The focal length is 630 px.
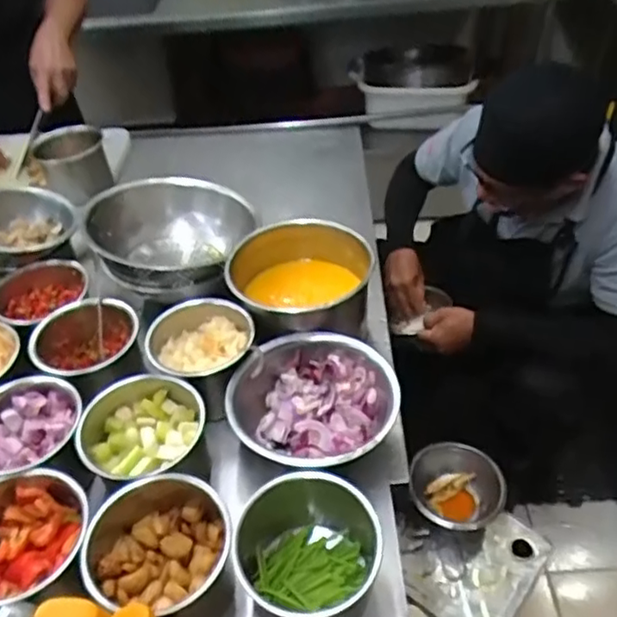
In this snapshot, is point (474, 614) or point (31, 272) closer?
point (31, 272)

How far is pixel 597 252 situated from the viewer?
1.138m

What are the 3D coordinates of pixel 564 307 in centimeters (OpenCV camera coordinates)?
(52.0, -0.3, 127.9)

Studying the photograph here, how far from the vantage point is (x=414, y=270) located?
127.6 cm

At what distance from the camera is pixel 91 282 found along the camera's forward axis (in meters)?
0.795

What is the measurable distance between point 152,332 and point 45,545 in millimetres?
246

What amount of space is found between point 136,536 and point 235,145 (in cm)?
83.3

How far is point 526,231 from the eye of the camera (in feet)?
3.866

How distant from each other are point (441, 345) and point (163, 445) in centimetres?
68.4

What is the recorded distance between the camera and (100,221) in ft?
2.852

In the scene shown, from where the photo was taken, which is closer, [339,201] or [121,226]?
[121,226]

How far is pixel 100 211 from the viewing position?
0.862 metres

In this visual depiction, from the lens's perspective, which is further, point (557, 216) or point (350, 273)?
point (557, 216)

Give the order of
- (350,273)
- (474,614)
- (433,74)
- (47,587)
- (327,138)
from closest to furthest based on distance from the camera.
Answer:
1. (47,587)
2. (350,273)
3. (474,614)
4. (327,138)
5. (433,74)

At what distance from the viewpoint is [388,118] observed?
218.7 centimetres

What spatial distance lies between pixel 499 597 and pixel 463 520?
17.0 centimetres

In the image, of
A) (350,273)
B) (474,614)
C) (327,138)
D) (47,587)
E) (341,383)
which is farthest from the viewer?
(327,138)

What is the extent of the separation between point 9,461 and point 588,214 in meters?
0.972

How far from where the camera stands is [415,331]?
119.9cm

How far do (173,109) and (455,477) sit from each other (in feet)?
4.981

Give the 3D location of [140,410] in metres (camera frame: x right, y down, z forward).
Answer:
(-0.179, 0.109, 0.670)

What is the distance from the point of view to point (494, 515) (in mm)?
1153

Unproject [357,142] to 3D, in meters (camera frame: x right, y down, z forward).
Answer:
(0.089, -0.305, 1.156)
